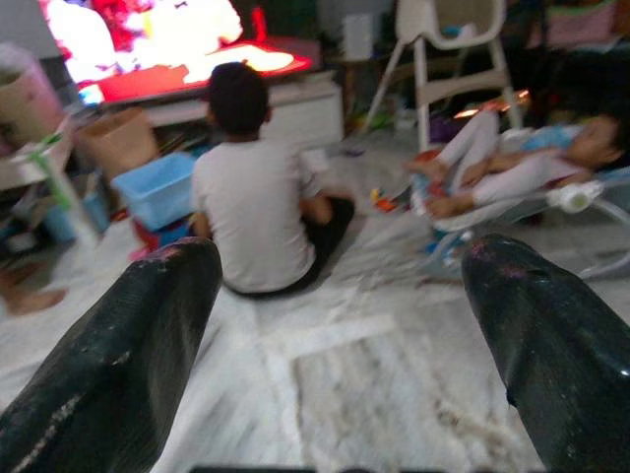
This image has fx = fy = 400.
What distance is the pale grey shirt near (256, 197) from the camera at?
42.2 inches

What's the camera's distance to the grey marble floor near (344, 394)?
38.0 inches

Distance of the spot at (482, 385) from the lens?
37.4 inches

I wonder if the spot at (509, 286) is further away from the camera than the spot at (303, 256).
No

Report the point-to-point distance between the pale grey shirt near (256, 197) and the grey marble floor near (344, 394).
21.5 inches

